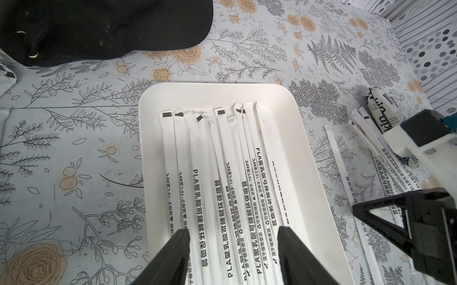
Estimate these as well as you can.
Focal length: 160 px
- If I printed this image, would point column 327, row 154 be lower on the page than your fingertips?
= no
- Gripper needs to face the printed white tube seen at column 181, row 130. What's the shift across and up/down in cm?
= 5.7 to the left, 1.6 up
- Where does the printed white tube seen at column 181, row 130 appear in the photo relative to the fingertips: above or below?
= above
